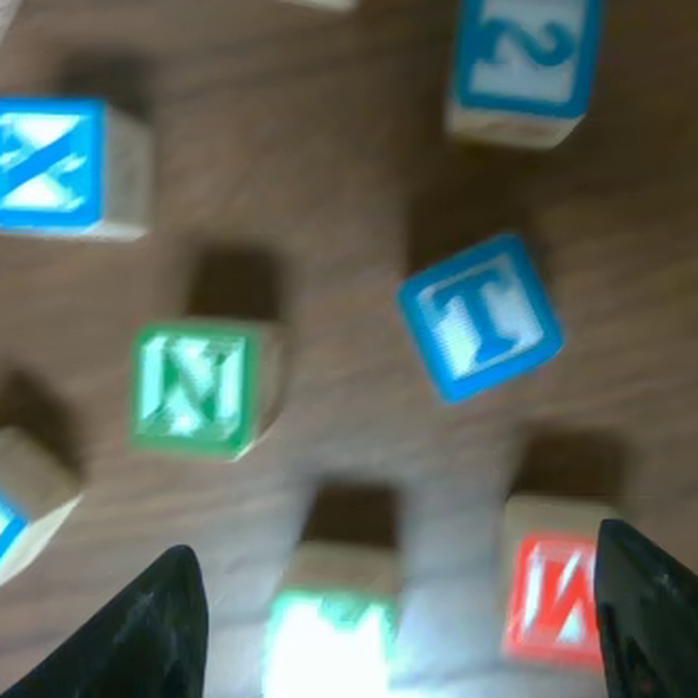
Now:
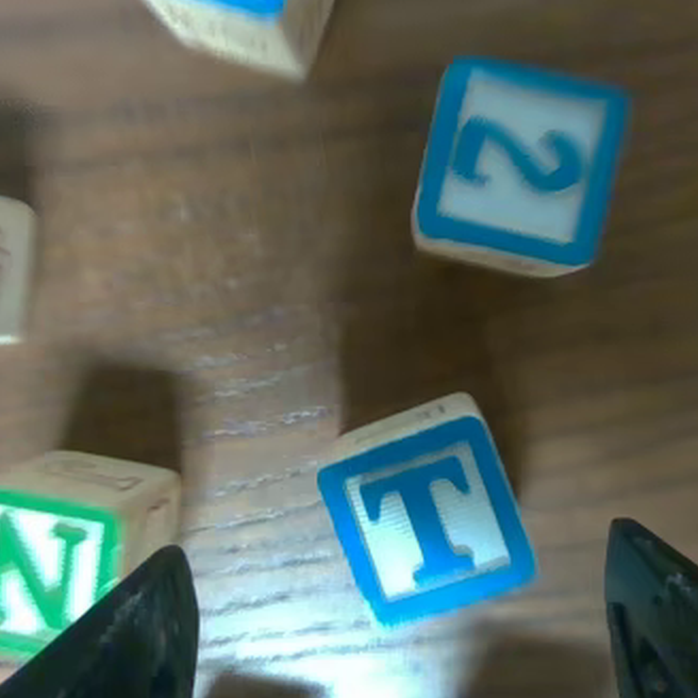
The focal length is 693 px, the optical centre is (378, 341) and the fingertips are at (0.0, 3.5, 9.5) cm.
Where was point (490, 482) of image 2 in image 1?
[526, 279]
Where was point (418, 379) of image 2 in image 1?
[460, 235]
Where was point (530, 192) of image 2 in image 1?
[536, 68]
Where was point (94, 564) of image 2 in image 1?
[238, 374]
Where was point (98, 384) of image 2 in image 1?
[211, 265]
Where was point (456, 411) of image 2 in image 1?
[498, 236]
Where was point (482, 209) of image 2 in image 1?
[501, 85]
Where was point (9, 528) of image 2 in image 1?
[172, 353]
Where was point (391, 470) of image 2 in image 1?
[454, 279]
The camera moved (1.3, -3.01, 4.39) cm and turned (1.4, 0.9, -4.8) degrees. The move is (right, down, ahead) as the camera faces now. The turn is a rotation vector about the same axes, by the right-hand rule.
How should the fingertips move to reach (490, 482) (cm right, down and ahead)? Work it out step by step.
Same point in image 1: (526, 279)
Lens distortion: small
With the camera's turn undone = (526, 279) rotated by (-1.4, -0.9, 4.8) degrees = (518, 308)
Shift in y = 308 - 482 = -174 px
Pixels from centre = 308 - 341 = -33 px
Depth = (focal length * move down - pixels from centre * move ahead) / shift = (693 * (-3.01) - (-33) * 4.39) / (-174) = (-2085.93 - (-144.87)) / (-174) = -1941.06 / (-174) = 11.2 cm
Right of the camera = (x - centre x) * depth / focal length = (490 - 378) * 11.2 / 693 = 1.8 cm
Down from the camera = (y - centre y) * depth / focal length = (482 - 341) * 11.2 / 693 = 2.3 cm
From the fingertips = (right, down, depth) - fingertips = (1.8, 2.3, 11.2) - (0.0, 3.5, 9.5) = (1.8, -1.2, 1.7) cm
Would closing now pinch that exact spot? no
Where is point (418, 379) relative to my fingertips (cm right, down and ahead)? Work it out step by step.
Same point in image 1: (460, 235)
Lens distortion: small
With the camera's turn undone = (460, 235) rotated by (-1.4, -0.9, 4.8) degrees = (457, 259)
Shift in y = 259 - 379 = -120 px
Pixels from centre = 259 - 341 = -82 px
Depth = (focal length * move down - pixels from centre * move ahead) / shift = (693 * (-3.01) - (-82) * 4.39) / (-120) = (-2085.93 - (-359.98)) / (-120) = -1725.95 / (-120) = 14.4 cm
Right of the camera = (x - centre x) * depth / focal length = (418 - 378) * 14.4 / 693 = 0.8 cm
Down from the camera = (y - centre y) * depth / focal length = (379 - 341) * 14.4 / 693 = 0.8 cm
From the fingertips = (right, down, depth) - fingertips = (0.8, 0.8, 14.4) - (0.0, 3.5, 9.5) = (0.8, -2.7, 4.9) cm
Would closing now pinch that exact spot? no
